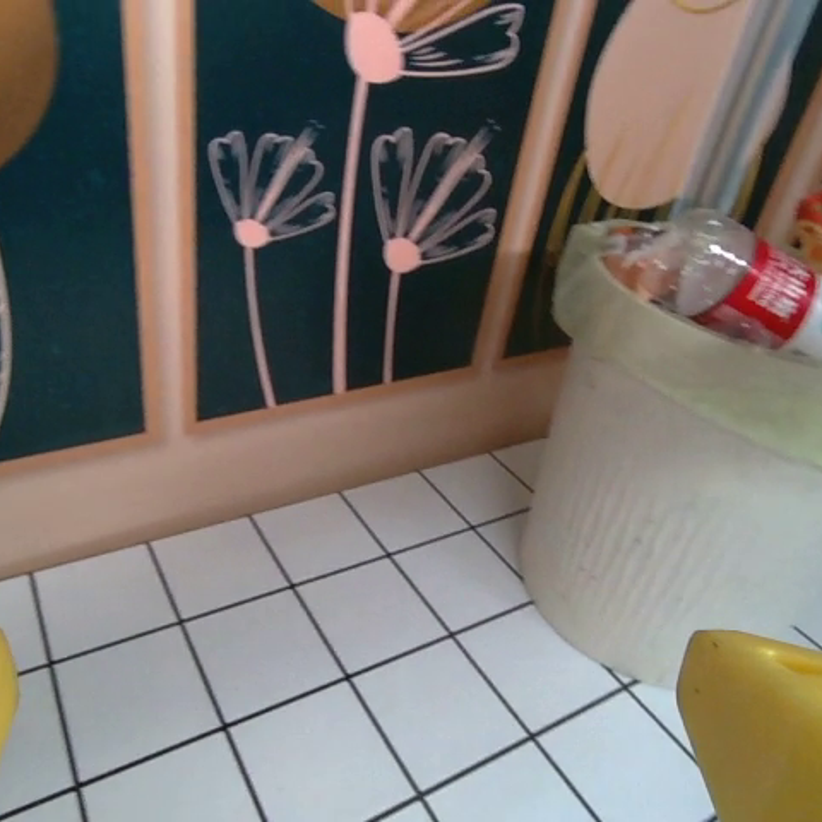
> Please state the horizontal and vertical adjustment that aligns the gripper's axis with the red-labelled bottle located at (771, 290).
26.1 cm to the right, 4.1 cm down
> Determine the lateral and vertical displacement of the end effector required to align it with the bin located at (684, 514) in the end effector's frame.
22.0 cm to the right, 17.8 cm down
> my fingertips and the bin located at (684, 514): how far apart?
~40.8 cm
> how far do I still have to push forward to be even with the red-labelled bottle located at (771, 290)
~33.2 cm
